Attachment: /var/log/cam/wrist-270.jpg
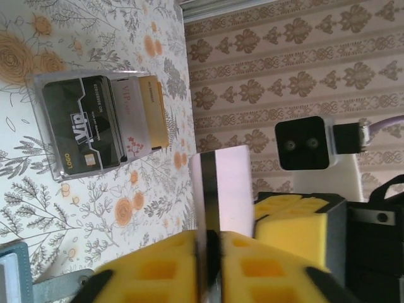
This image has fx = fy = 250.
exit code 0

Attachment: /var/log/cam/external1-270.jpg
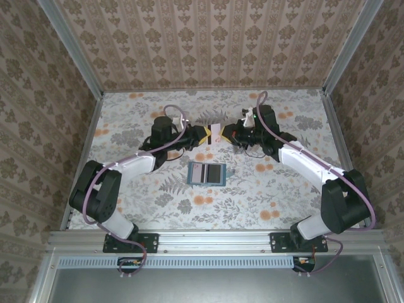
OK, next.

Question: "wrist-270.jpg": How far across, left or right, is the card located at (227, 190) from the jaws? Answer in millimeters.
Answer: right by 8 mm

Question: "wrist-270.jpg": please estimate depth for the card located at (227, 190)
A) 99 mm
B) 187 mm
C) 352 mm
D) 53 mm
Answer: A

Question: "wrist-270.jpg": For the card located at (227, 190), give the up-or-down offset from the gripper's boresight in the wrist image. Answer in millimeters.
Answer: up by 15 mm

